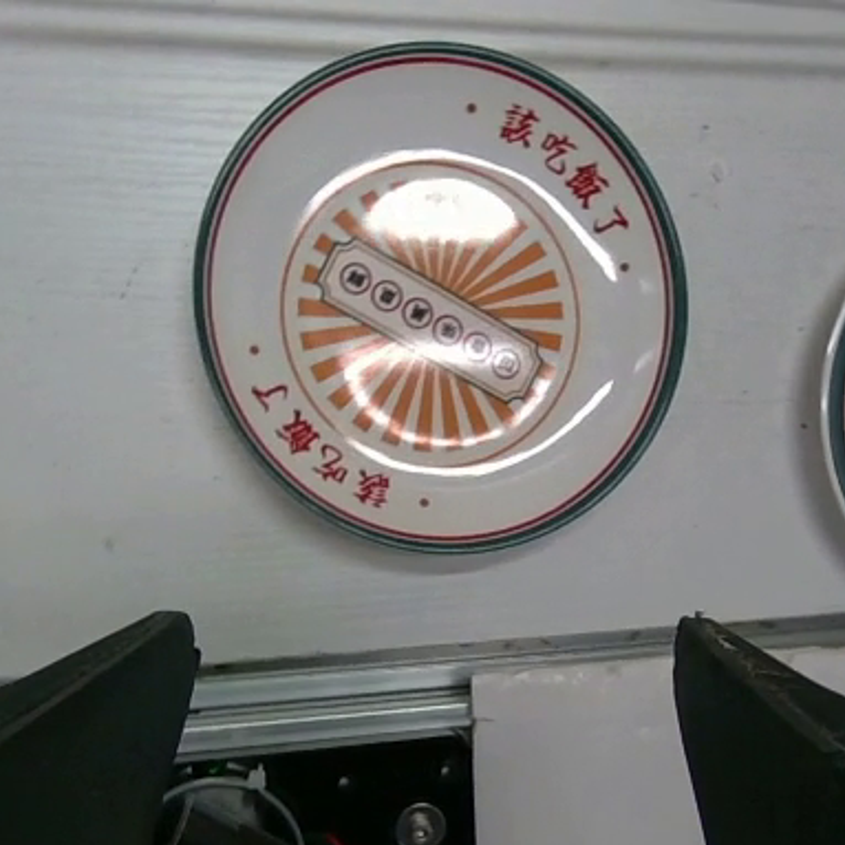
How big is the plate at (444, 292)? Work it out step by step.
Real span ≈ 18.0 cm
Edges: (440, 45), (440, 550)
Span in pixels = 550 − 45 = 505 px
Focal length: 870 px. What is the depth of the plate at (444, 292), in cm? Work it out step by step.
Depth = focal length × real span ÷ span in pixels = 870 × 18.0 ÷ 505 = 31.0 cm
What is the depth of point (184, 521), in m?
0.316
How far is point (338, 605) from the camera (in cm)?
33.1
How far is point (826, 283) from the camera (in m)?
0.366
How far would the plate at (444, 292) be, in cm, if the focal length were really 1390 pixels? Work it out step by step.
Depth = focal length × real span ÷ span in pixels = 1390 × 18.0 ÷ 505 = 49.5 cm
